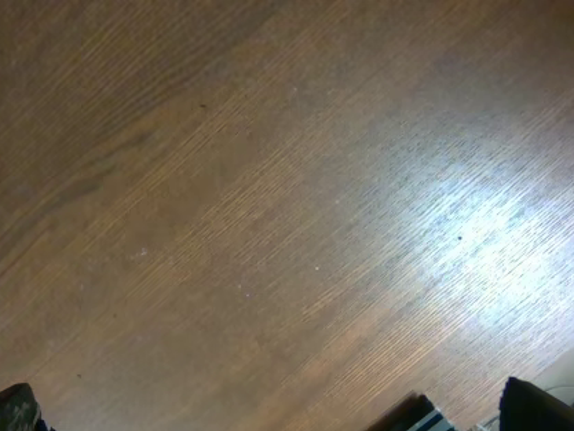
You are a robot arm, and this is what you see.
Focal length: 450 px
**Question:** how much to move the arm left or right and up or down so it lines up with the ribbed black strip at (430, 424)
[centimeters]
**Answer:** 15.4 cm right and 23.5 cm down.

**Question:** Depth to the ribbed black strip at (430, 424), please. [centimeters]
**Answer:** 39.2 cm.

